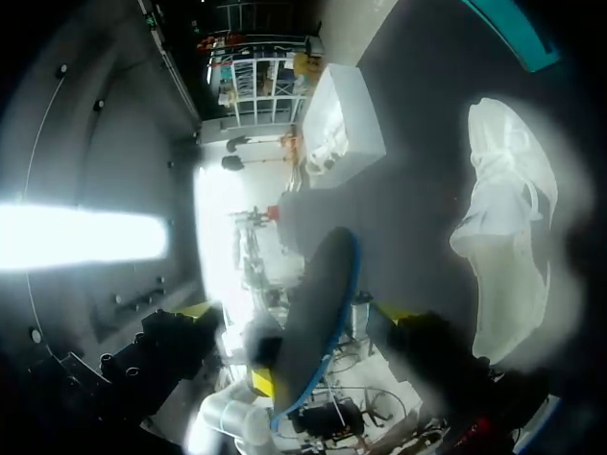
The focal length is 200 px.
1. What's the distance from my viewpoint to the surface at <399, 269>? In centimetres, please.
43.4 cm
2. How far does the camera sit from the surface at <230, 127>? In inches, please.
182.3 in
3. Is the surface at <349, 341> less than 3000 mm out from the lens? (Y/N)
Y
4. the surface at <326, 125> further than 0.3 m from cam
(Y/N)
Y
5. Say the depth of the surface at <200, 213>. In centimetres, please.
444.1 cm
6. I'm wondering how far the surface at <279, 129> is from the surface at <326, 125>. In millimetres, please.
4823 mm
